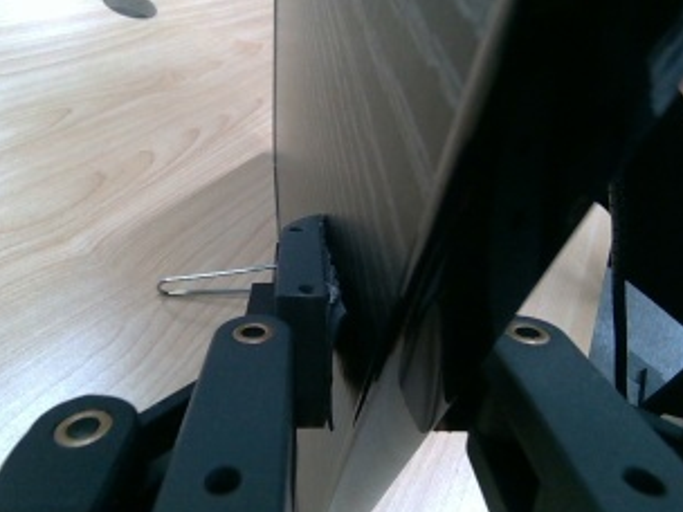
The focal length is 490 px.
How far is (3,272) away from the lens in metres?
0.243

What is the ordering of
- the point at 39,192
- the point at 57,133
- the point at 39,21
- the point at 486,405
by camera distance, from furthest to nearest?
the point at 39,21 > the point at 57,133 > the point at 39,192 > the point at 486,405

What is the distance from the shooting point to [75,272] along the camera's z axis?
26.0 centimetres

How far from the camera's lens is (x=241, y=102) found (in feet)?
1.385

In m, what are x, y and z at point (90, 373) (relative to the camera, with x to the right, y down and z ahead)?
(-0.123, 0.058, 0.232)

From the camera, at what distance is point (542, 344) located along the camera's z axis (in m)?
0.078

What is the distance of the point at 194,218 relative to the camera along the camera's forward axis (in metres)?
0.320

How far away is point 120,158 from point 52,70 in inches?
3.95

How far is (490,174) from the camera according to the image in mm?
49

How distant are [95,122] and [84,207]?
0.274 ft

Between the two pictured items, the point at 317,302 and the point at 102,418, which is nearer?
the point at 102,418

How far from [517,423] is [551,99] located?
0.043 metres

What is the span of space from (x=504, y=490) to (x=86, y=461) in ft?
0.184

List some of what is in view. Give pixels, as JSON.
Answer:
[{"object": "thin wire clip", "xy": [207, 281]}]

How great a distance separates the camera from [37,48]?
35.9cm

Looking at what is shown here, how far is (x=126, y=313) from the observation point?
259 millimetres

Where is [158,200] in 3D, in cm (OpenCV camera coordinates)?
(-12.2, -3.7, 31.6)
